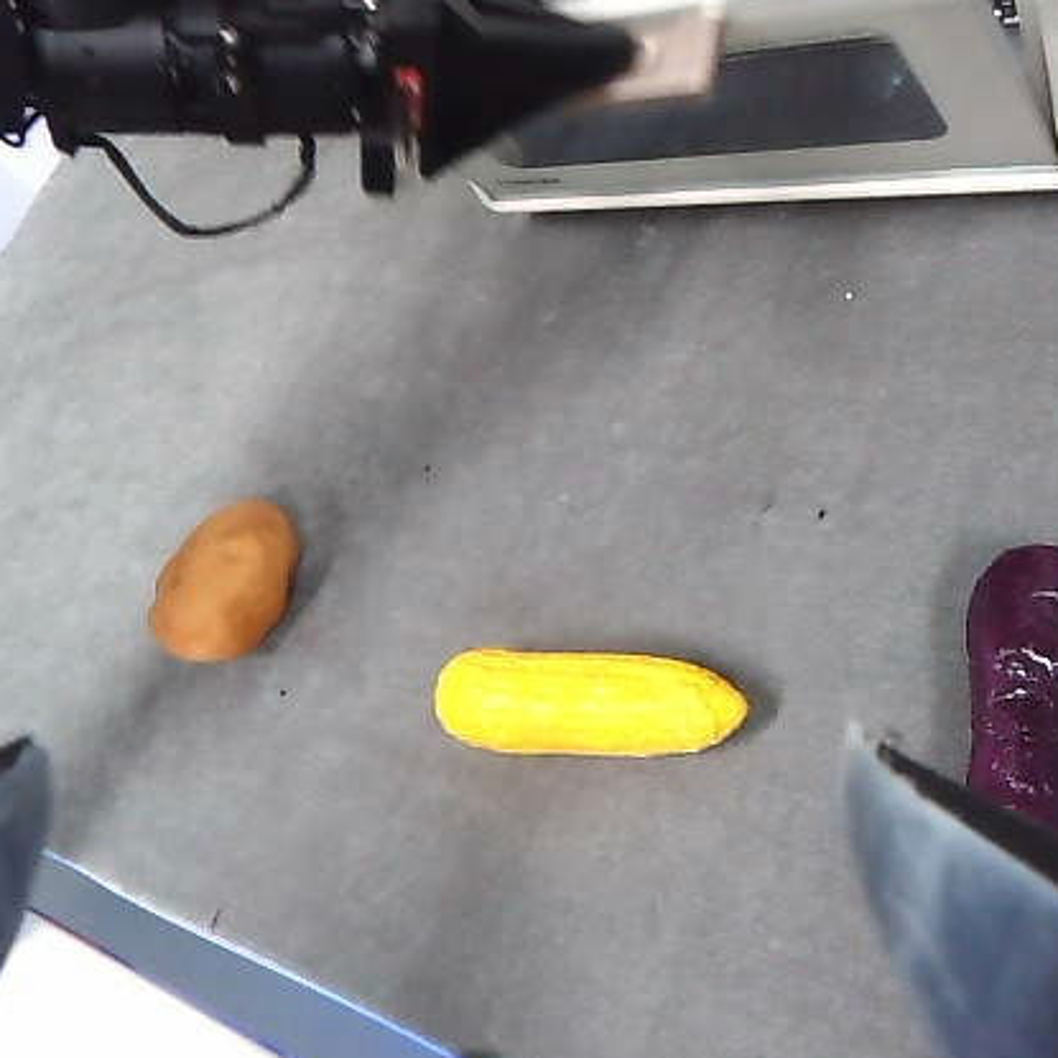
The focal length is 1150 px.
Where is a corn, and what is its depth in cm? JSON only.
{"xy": [500, 699], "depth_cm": 47.2}
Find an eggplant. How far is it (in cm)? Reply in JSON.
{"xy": [1038, 628], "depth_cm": 38.1}
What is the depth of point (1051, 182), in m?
0.466
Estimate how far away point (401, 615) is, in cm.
57.2
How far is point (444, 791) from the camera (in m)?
0.510
